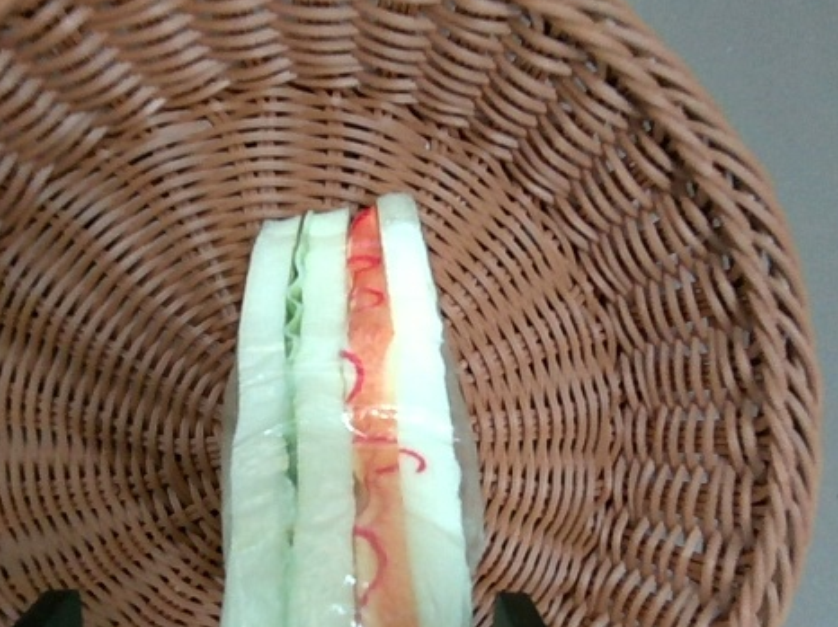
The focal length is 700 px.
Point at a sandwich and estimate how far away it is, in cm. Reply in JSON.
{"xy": [344, 518], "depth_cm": 13.8}
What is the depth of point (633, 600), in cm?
22.3
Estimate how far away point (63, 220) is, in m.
0.215
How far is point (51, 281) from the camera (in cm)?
21.7
